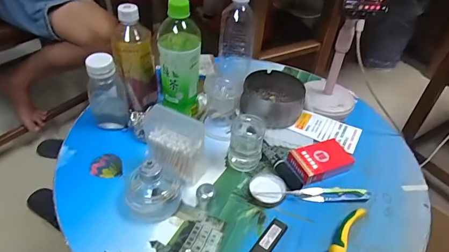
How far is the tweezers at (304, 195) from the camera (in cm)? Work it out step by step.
Edge pixels: (252, 194), (370, 194)
Physical size parallel to the image plane ~ 17.3 cm
Size in the image = 370 - 252 = 118 px
Focal length ~ 320 px
Depth = focal length * physical size / size in the image = 320 * 17.3 / 118 = 46.9 cm
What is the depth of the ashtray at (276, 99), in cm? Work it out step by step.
Edge pixels: (240, 98), (305, 98)
Physical size parallel to the image plane ~ 12.1 cm
Size in the image = 305 - 240 = 65 px
Depth = focal length * physical size / size in the image = 320 * 12.1 / 65 = 59.6 cm
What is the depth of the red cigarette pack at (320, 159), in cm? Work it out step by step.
Edge pixels: (292, 170), (349, 153)
Physical size parallel to the image plane ~ 9.5 cm
Size in the image = sqrt((349 - 292)**2 + (170 - 153)**2) = 59 px
Depth = focal length * physical size / size in the image = 320 * 9.5 / 59 = 51.5 cm
